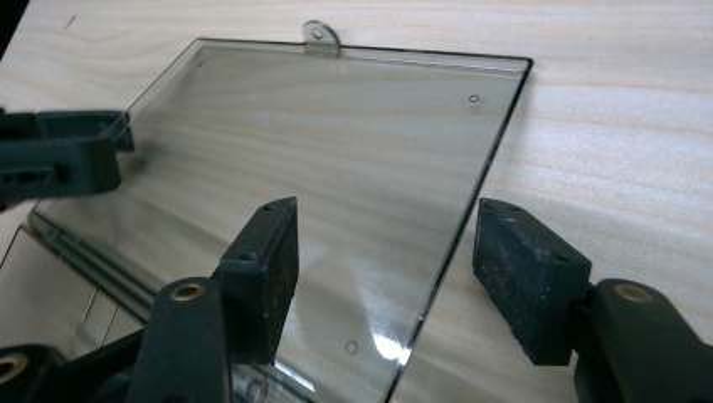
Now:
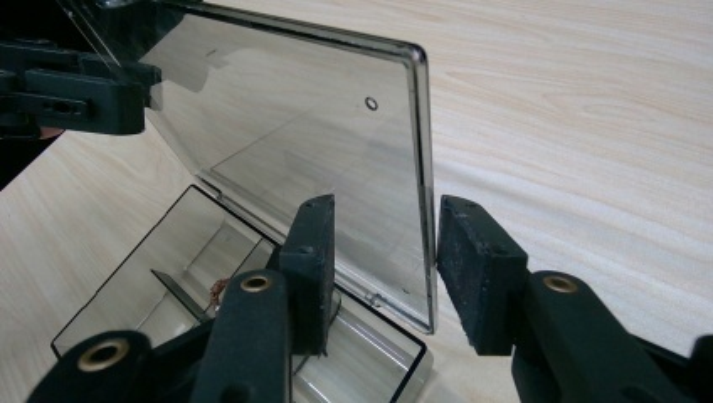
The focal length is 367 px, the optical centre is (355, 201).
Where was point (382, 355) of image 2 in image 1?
out of view
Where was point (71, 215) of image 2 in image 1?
out of view
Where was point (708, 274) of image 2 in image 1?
out of view
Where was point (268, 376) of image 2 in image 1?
on the gripper
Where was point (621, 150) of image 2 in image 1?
out of view
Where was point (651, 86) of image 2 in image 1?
out of view
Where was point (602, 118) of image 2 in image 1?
out of view
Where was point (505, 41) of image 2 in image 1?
out of view
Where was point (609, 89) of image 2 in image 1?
out of view
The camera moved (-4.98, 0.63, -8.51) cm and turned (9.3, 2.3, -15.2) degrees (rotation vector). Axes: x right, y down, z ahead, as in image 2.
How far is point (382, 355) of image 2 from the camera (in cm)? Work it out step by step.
In image 1: out of view, so can't triangulate
Estimated depth ≈ 19.5 cm
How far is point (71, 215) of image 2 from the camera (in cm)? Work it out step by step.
In image 1: out of view, so can't triangulate
Estimated depth ≈ 34.4 cm
